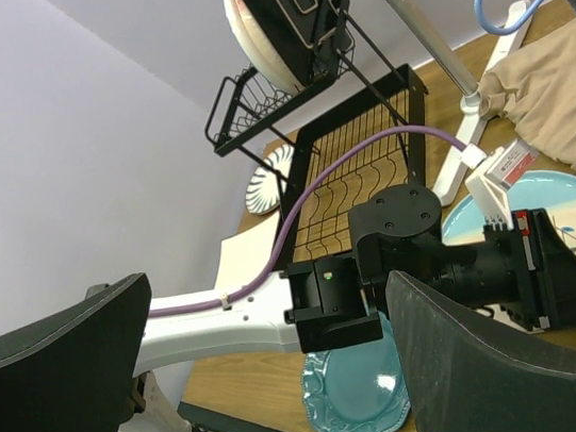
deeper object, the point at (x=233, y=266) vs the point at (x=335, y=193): the point at (x=233, y=266)
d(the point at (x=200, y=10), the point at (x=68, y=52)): 317 mm
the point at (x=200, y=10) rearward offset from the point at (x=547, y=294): 540 mm
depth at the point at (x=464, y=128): 642 mm
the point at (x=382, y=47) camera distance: 842 mm
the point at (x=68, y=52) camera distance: 923 mm
